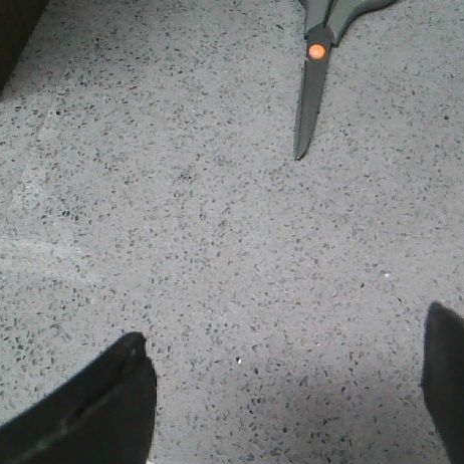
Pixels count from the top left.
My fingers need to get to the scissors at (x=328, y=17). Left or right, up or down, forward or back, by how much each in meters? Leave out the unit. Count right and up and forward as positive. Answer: 0.03, 0.09, 0.27
